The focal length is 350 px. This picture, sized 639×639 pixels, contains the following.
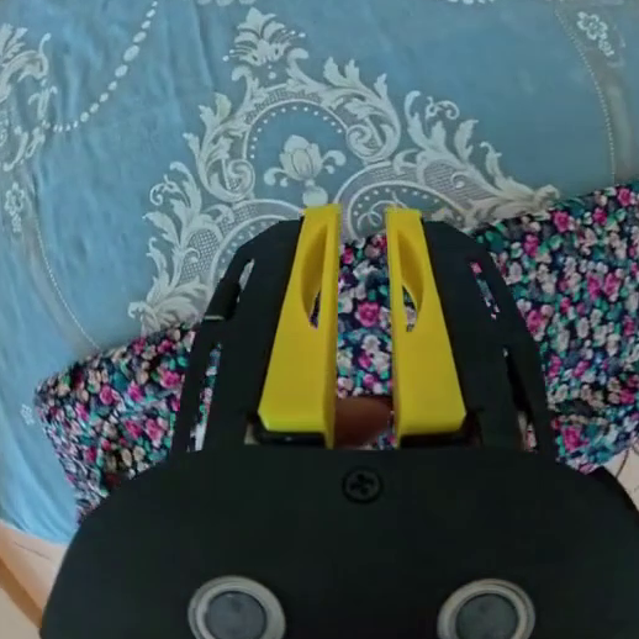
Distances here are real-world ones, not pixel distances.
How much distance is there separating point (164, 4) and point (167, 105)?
0.13m

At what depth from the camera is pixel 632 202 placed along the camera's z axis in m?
0.20

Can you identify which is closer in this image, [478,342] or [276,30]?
[478,342]

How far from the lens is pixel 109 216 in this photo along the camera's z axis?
0.875 feet

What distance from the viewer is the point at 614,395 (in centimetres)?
21.4

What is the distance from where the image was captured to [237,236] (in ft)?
0.83

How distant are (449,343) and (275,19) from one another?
306 millimetres

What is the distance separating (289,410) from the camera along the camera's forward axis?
0.07 m

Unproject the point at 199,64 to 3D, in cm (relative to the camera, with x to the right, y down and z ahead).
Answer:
(-11.3, -21.1, 23.7)

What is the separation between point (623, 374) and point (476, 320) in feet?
0.82

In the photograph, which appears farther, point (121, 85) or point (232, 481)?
point (121, 85)

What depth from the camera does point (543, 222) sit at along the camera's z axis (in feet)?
0.69

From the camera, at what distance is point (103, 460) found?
25.9cm

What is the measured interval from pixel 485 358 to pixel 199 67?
0.31m

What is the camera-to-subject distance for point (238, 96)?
238 mm

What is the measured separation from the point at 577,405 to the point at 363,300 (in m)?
0.19

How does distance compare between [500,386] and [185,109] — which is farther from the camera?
[185,109]

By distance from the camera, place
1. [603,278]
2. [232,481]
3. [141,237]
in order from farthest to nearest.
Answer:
[141,237], [603,278], [232,481]

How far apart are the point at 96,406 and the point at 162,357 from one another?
0.243ft

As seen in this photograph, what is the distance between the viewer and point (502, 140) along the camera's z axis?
0.22 meters

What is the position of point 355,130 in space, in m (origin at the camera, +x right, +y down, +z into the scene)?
(0.025, -0.140, 0.231)

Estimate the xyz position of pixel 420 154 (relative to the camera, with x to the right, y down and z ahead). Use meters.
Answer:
(0.074, -0.120, 0.228)

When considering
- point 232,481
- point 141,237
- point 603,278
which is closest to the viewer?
point 232,481
